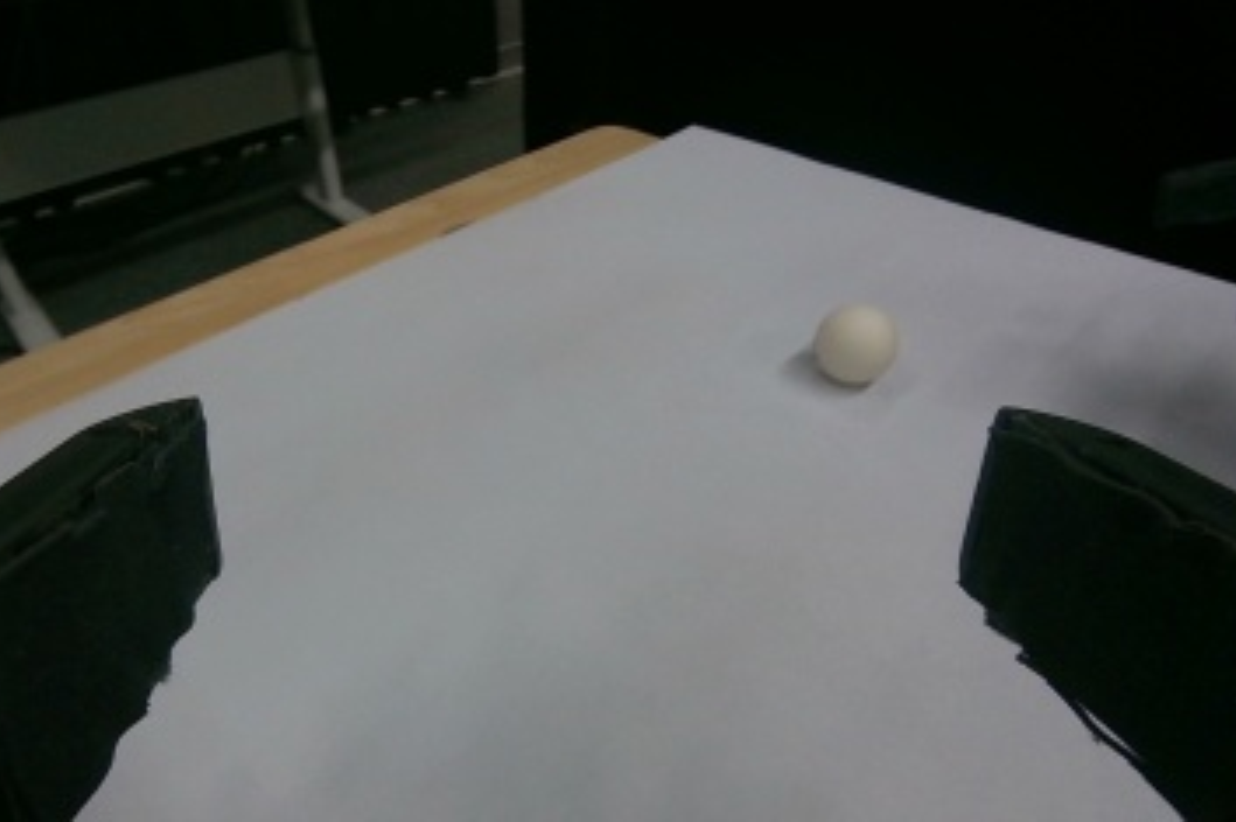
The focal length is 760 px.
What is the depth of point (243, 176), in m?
2.235
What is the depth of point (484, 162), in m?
2.259
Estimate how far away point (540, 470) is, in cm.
34.8
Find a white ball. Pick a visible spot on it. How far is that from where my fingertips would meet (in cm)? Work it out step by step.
Where the fingertips would meet: at (583, 452), depth ≈ 11.4 cm
White ball: at (856, 344), depth ≈ 36.8 cm
Forward = object depth - fingertip depth = 36.8 - 11.4 = 25.4 cm
Right of the fingertips ≈ 15.4 cm
Down from the fingertips ≈ -3.6 cm
Distance = sqrt(forward^2 + right^2 + down^2) = sqrt(25.4^2 + 15.4^2 + (-3.6)^2) = 29.9 cm
